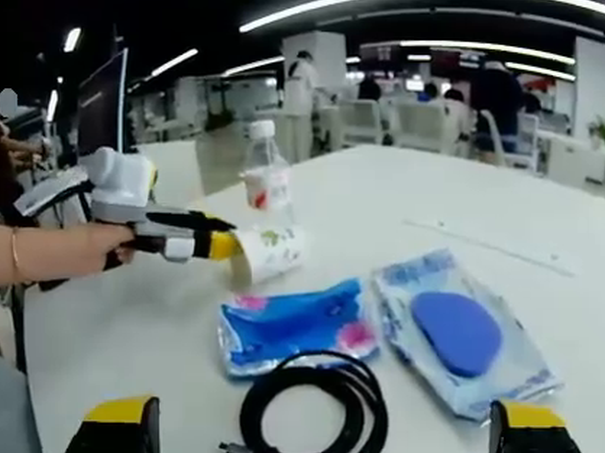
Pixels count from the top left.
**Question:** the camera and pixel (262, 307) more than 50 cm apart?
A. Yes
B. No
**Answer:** B. No

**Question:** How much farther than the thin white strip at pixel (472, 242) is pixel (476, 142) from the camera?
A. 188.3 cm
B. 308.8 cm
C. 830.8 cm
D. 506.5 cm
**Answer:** A. 188.3 cm

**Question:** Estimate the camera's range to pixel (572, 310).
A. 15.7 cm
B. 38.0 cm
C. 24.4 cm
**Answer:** C. 24.4 cm

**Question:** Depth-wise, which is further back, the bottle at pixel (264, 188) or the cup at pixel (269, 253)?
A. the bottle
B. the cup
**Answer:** A. the bottle

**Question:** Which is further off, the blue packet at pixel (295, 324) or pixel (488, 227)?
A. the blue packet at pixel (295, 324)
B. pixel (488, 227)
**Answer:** B. pixel (488, 227)

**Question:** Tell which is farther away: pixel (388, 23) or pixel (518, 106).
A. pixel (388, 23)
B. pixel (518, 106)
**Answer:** A. pixel (388, 23)

